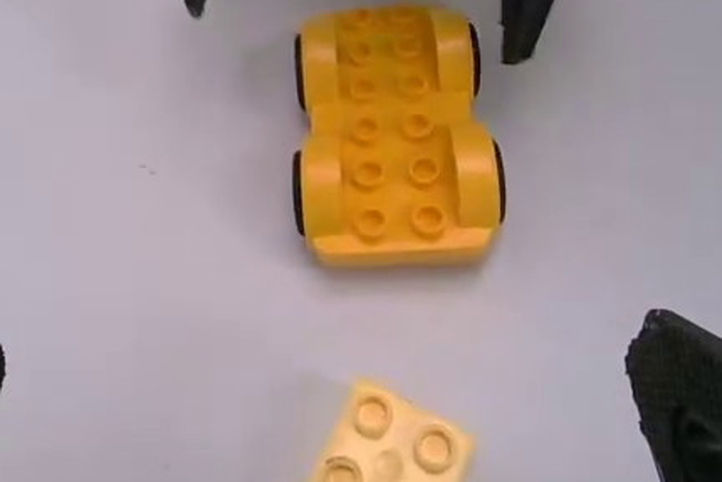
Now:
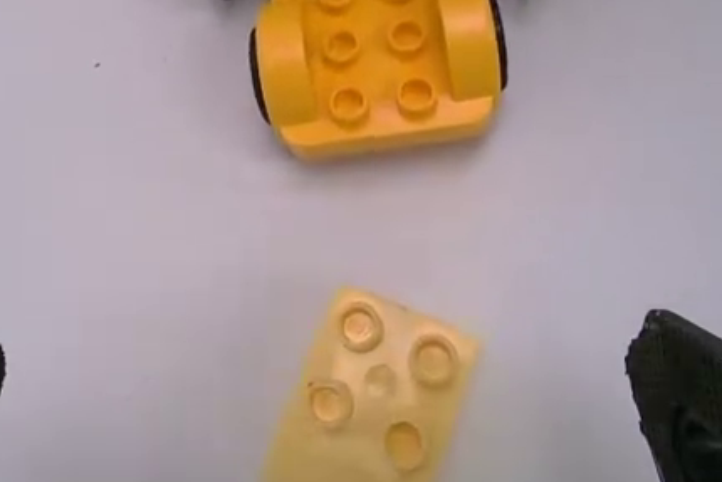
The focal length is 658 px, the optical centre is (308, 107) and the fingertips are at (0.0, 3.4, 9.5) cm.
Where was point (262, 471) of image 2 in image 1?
out of view
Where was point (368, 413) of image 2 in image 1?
out of view
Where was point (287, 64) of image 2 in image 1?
[325, 185]
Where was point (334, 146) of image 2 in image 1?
[357, 257]
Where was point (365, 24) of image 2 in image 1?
[389, 156]
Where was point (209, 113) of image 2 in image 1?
[245, 220]
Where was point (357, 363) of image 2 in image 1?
[369, 447]
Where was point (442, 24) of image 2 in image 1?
[455, 163]
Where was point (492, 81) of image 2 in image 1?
[493, 214]
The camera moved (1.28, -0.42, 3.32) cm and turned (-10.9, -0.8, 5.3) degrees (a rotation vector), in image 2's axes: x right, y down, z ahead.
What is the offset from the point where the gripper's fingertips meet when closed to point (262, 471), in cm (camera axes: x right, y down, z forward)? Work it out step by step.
Same point in image 1: out of view, so can't triangulate
Depth: about 14.7 cm
Right of the camera = (x - centre x) * depth / focal length = (262 - 308) * 14.7 / 658 = -1.0 cm
Down from the camera = (y - centre y) * depth / focal length = (471 - 107) * 14.7 / 658 = 8.1 cm
Offset = (right, down, depth) - fingertips = (-1.0, 8.1, 14.7) - (0.0, 3.4, 9.5) = (-1.0, 4.7, 5.2) cm
Between the fingers? no
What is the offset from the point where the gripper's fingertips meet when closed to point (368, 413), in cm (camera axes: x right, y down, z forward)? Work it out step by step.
Same point in image 1: out of view, so can't triangulate
Depth: about 12.9 cm
Right of the camera = (x - centre x) * depth / focal length = (368 - 308) * 12.9 / 658 = 1.2 cm
Down from the camera = (y - centre y) * depth / focal length = (413 - 107) * 12.9 / 658 = 6.0 cm
Offset = (right, down, depth) - fingertips = (1.2, 6.0, 12.9) - (0.0, 3.4, 9.5) = (1.2, 2.6, 3.4) cm
Between the fingers? no
